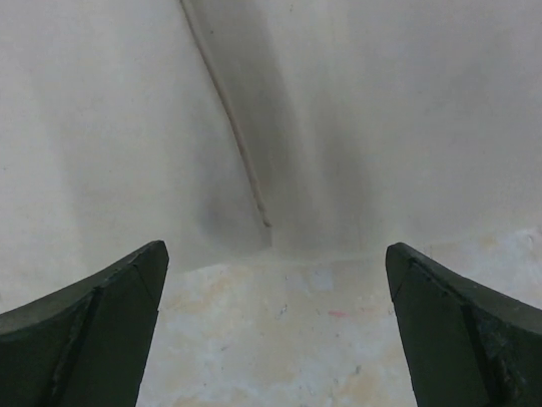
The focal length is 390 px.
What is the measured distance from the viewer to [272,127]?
0.691 ft

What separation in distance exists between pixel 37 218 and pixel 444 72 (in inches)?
8.22

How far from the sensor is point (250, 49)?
0.679 feet

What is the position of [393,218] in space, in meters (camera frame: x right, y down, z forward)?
(0.063, 0.008, 0.201)

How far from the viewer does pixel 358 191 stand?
20.4cm

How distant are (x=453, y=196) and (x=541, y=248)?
0.158 feet

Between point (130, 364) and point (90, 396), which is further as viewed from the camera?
point (130, 364)

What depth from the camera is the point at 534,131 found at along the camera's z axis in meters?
0.180

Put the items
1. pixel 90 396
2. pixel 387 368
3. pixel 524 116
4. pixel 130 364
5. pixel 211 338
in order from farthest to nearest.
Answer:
pixel 211 338
pixel 387 368
pixel 524 116
pixel 130 364
pixel 90 396

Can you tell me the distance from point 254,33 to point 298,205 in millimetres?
93

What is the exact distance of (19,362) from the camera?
6.6cm

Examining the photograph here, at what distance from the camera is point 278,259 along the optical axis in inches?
8.74

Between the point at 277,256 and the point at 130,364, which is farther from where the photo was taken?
the point at 277,256

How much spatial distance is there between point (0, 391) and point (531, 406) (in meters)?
0.088

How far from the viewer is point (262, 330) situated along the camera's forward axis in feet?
0.759

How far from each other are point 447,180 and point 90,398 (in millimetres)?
174

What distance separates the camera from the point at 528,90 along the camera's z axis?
6.99 inches

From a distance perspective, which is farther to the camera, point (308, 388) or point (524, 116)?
point (308, 388)

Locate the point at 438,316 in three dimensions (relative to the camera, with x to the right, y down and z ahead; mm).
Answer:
(43, 29, 101)

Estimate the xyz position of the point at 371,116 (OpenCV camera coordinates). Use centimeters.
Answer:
(5.1, -4.4, 19.7)

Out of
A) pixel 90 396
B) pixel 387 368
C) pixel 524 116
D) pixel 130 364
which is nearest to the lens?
pixel 90 396

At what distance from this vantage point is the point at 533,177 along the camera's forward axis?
183mm

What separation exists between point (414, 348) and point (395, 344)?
101mm
